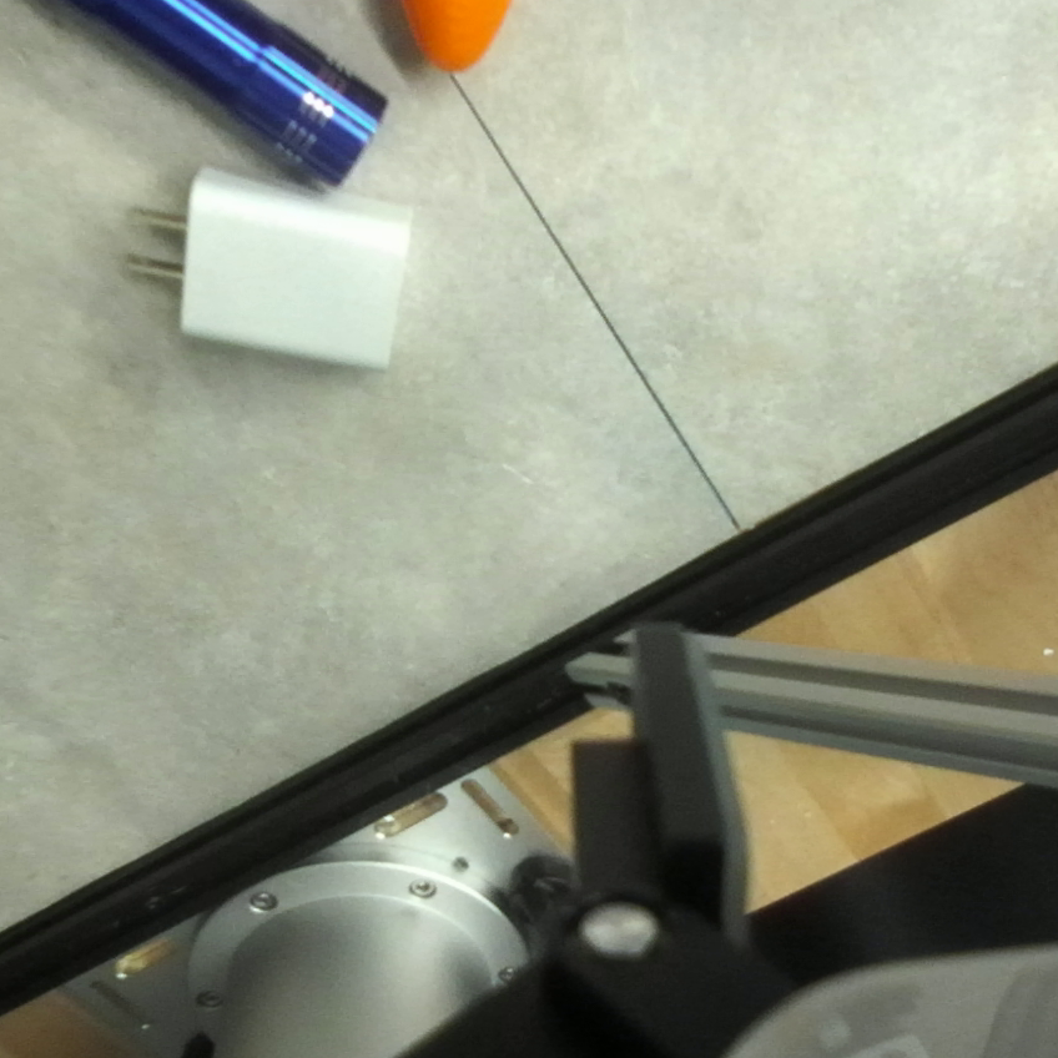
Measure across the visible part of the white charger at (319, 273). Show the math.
True size ≈ 5.1 cm
Edge pixels: (183, 250), (400, 288)
Size in the image = sqrt((400 - 183)^2 + (288 - 250)^2) = 220 px
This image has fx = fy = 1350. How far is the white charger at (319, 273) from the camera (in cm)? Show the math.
Distance = focal length * true size / size in the image = 1350 * 5.1 / 220 = 31.3 cm
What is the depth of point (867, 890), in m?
0.561
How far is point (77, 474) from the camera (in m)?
0.379
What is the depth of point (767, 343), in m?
0.372
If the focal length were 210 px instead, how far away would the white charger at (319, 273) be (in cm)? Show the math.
Distance = focal length * true size / size in the image = 210 * 5.1 / 220 = 4.9 cm
